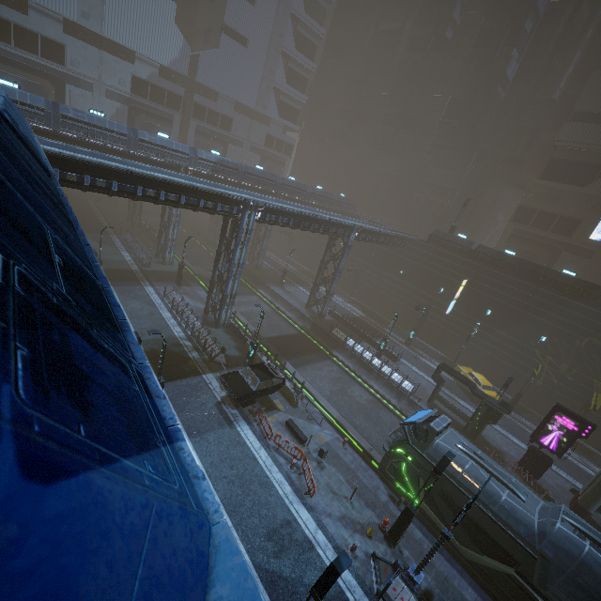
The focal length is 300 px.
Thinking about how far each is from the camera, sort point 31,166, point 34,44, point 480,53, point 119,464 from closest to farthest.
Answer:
point 119,464 < point 31,166 < point 34,44 < point 480,53

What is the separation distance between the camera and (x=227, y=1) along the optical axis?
49094mm

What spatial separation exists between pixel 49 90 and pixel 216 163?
28.9 meters

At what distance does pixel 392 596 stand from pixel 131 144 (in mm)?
37815

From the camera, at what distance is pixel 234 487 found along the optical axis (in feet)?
48.9

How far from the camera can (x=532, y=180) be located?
43969 mm

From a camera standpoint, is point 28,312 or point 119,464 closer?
point 119,464

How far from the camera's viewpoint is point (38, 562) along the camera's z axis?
0.46 m

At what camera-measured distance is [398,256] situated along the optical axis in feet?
142

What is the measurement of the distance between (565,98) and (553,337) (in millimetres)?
37201

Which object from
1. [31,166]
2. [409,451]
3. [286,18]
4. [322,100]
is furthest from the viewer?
[322,100]

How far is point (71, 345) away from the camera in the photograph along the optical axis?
95 cm

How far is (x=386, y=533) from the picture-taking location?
48.7ft

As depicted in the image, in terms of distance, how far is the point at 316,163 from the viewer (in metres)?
74.2

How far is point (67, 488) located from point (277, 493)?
1758 centimetres

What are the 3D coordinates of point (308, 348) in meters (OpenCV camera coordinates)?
(0.84, 5.11, 31.78)

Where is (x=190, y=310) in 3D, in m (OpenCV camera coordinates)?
(-10.75, 0.96, 29.28)

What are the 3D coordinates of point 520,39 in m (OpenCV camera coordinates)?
(31.26, -36.99, 42.66)

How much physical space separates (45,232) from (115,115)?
198ft

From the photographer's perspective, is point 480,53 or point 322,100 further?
point 322,100

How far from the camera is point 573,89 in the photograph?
1682 inches

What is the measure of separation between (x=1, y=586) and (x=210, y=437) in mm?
18843

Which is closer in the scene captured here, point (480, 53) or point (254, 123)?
point (480, 53)
